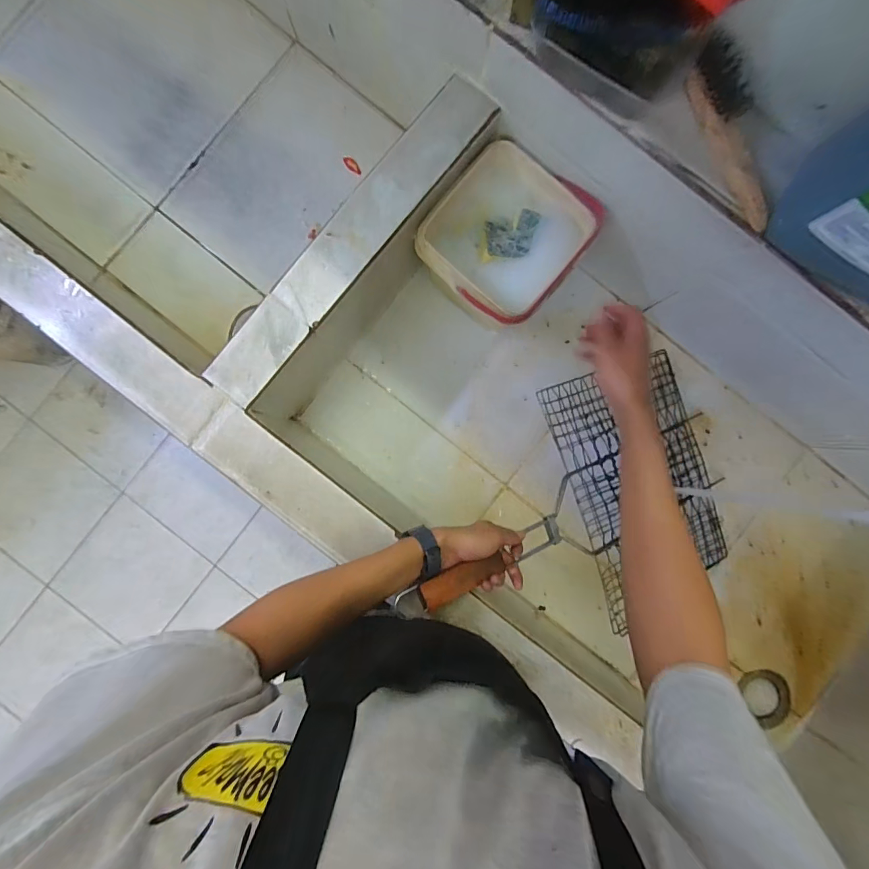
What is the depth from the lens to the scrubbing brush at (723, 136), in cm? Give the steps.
Edge pixels: (709, 30), (757, 234)
True span parallel to the image plane ~ 22.5 cm
Apparent span = sqrt((757 - 709)**2 + (234 - 30)**2) = 210 px
Focal length ~ 420 px
Distance = focal length * true span / apparent span = 420 * 22.5 / 210 = 45.0 cm
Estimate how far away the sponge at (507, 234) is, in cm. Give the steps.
Edge pixels: (482, 229), (537, 229)
True span parallel to the image plane ~ 8.6 cm
Apparent span = 537 - 482 = 55 px
Distance = focal length * true span / apparent span = 420 * 8.6 / 55 = 65.7 cm
